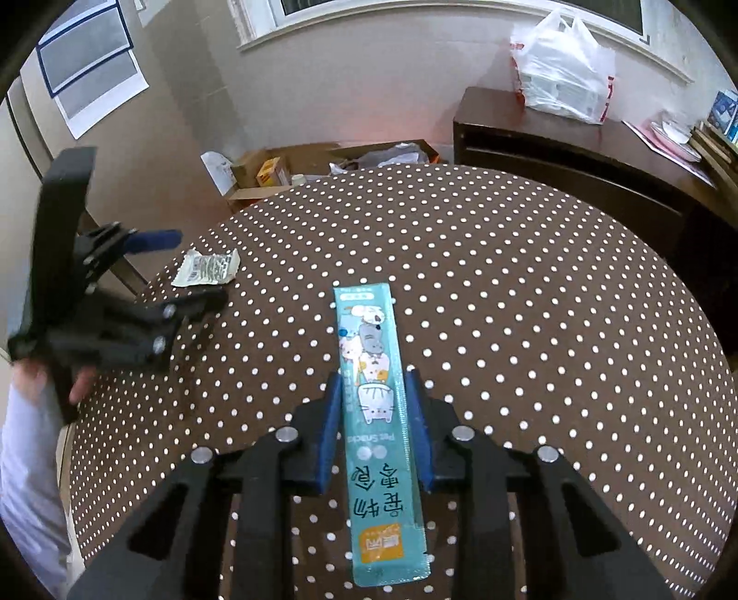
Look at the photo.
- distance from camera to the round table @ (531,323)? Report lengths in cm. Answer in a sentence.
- The estimated depth of the round table @ (531,323) from the camera is 13.3 cm.
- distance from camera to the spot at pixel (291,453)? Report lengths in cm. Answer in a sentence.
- The estimated depth of the spot at pixel (291,453) from the camera is 6.9 cm.
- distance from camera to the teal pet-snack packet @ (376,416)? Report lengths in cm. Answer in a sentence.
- The estimated depth of the teal pet-snack packet @ (376,416) from the camera is 11.3 cm.
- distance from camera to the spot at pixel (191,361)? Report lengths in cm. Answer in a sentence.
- The estimated depth of the spot at pixel (191,361) from the camera is 15.8 cm.
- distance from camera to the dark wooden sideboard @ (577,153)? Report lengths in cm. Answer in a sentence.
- The estimated depth of the dark wooden sideboard @ (577,153) from the camera is 37.6 cm.
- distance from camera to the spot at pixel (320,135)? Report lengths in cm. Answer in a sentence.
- The estimated depth of the spot at pixel (320,135) from the camera is 99.3 cm.
